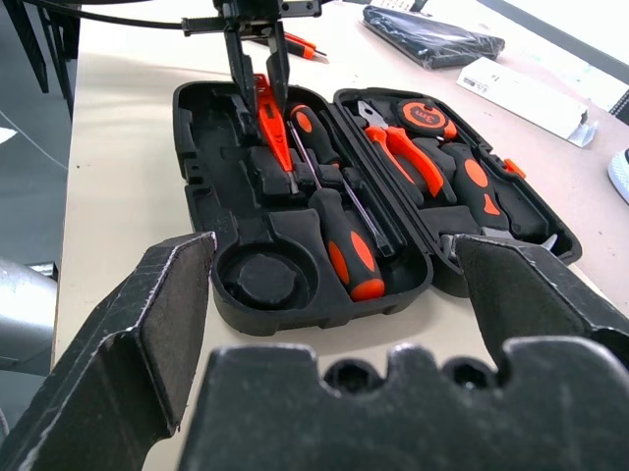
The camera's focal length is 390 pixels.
Of point [546, 147] and point [468, 132], which has the smaller depth? Tell me briefly.
Answer:
Should be point [468, 132].
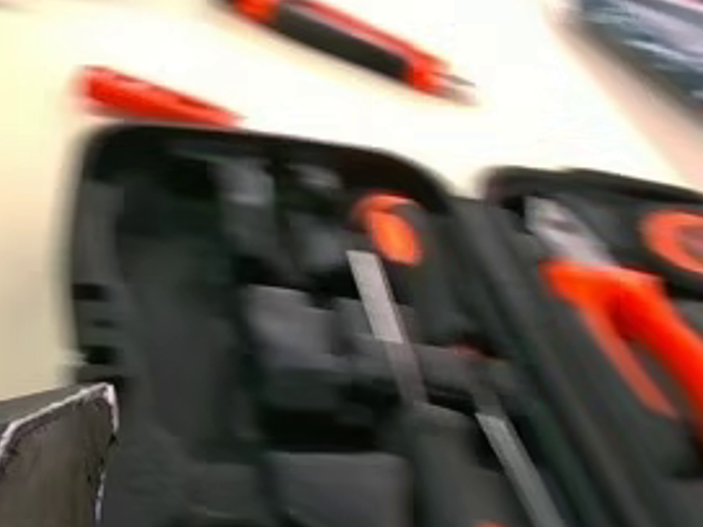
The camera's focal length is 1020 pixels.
Of point [487, 143] and point [675, 497], which has the smaller depth? Tell me briefly.
Answer:
Should be point [675, 497].
